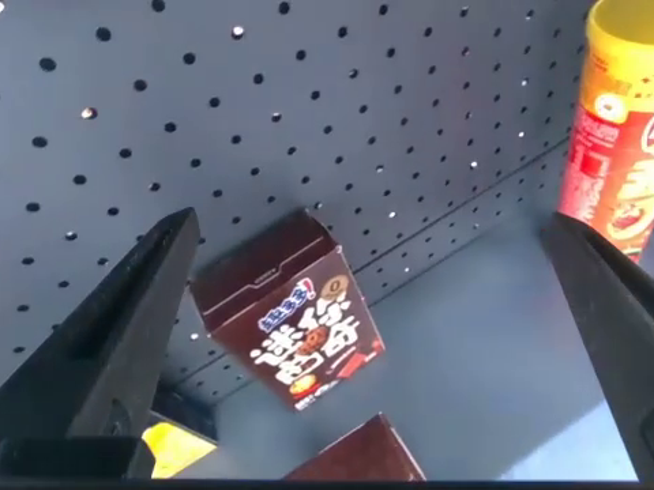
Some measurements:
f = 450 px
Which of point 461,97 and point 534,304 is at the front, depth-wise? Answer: point 461,97
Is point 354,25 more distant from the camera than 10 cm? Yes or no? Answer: yes
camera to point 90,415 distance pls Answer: around 7.0 cm
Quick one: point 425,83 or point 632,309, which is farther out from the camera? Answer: point 425,83
